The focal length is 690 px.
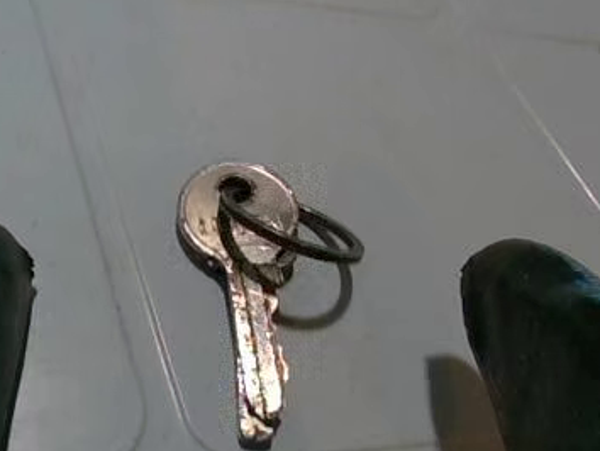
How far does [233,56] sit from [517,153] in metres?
0.070

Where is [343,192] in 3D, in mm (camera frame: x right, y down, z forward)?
(8, -6, 137)

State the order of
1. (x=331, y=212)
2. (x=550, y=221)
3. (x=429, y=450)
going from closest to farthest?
(x=429, y=450) < (x=331, y=212) < (x=550, y=221)

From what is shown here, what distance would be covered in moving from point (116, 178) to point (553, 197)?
9.8 cm

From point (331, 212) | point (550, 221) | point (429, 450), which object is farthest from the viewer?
point (550, 221)

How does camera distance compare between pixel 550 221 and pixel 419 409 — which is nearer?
pixel 419 409

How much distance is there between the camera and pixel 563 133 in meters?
0.179

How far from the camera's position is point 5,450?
0.087 m

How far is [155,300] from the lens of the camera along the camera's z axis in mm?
109

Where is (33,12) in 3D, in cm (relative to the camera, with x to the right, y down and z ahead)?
(-5.5, -4.4, 13.7)

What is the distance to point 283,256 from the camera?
120mm

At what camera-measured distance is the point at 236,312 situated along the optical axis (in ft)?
0.365

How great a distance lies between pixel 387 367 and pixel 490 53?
4.15 inches

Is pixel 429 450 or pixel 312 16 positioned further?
pixel 312 16

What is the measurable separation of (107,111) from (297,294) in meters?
0.050

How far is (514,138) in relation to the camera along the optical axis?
0.559 feet

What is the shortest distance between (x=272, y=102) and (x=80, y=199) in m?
0.049

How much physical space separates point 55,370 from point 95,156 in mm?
42

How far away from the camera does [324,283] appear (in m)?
0.122

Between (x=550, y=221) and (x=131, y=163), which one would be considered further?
(x=550, y=221)

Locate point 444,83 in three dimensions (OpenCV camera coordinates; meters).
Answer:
(0.034, -0.034, 0.174)

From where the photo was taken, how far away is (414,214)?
0.140m

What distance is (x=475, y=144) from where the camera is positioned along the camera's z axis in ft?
0.534
